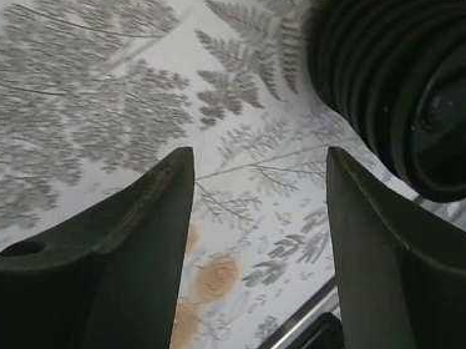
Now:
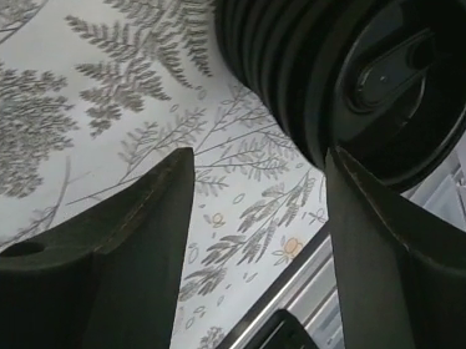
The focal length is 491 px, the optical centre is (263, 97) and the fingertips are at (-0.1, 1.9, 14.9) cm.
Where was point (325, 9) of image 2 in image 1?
[412, 43]
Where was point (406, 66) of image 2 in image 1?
out of view
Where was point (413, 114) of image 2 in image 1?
out of view
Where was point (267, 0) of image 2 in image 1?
[360, 33]
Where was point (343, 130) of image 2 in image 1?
[418, 143]
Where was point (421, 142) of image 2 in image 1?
out of view
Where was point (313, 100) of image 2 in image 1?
[400, 118]
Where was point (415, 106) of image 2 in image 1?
out of view
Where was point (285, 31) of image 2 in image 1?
[377, 58]
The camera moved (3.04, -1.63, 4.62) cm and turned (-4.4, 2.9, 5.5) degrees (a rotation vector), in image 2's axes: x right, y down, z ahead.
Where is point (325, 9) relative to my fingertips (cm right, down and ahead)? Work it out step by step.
Match in image 1: (412, 43)
Lens distortion: small
Corrected for the turn = (412, 43) rotated by (4.4, -2.9, -5.5) degrees = (379, -7)
Parallax in x = 379 − 325 = 54 px
Pixels from centre = 379 − 263 = 116 px
Depth = (focal length × move right − pixels from centre × move ahead) ÷ parallax = (491 × 3.04 − 116 × 4.62) ÷ 54 = (1492.64 − 535.92) ÷ 54 = 956.72 ÷ 54 = 17.7 cm
Right of the camera = (x − centre x) × depth ÷ focal length = (325 − 263) × 17.7 ÷ 491 = 2.2 cm
Down from the camera = (y − centre y) × depth ÷ focal length = (9 − 97) × 17.7 ÷ 491 = -3.2 cm
Offset = (right, down, depth) − fingertips = (2.2, -3.2, 17.7) − (-0.1, 1.9, 14.9) = (2.3, -5.1, 2.8) cm
Is that point where the fingertips would close? no
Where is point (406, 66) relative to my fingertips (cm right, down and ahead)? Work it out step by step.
Match in image 1: out of view, so can't triangulate
Depth ≈ 20.0 cm
Right of the camera = (x − centre x) × depth ÷ focal length = (406 − 263) × 20.0 ÷ 491 = 5.8 cm
Down from the camera = (y − centre y) × depth ÷ focal length = (66 − 97) × 20.0 ÷ 491 = -1.3 cm
Offset = (right, down, depth) − fingertips = (5.8, -1.3, 20.0) − (-0.1, 1.9, 14.9) = (5.9, -3.2, 5.1) cm
Is that point where the fingertips would close? no
